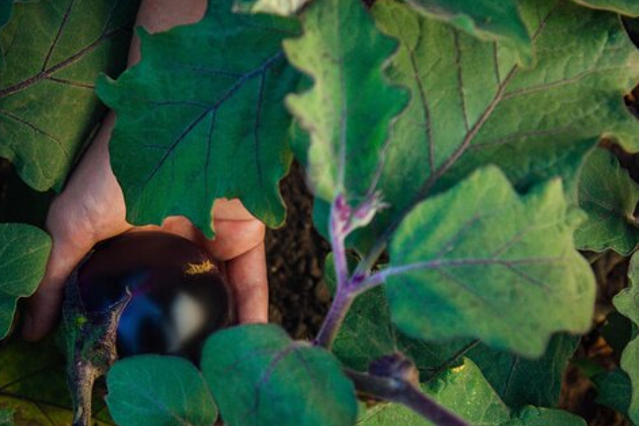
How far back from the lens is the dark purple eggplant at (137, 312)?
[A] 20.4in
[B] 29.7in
[B]
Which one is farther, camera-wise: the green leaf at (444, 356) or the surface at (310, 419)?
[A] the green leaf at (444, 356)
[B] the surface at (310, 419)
[A]
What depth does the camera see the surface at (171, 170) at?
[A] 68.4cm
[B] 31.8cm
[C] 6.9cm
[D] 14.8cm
[A]
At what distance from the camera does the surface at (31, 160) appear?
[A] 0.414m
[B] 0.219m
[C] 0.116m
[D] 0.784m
[D]
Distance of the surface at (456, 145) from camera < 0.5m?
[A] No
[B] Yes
[A]
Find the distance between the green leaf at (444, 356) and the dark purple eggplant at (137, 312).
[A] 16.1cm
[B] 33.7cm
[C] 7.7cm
[A]
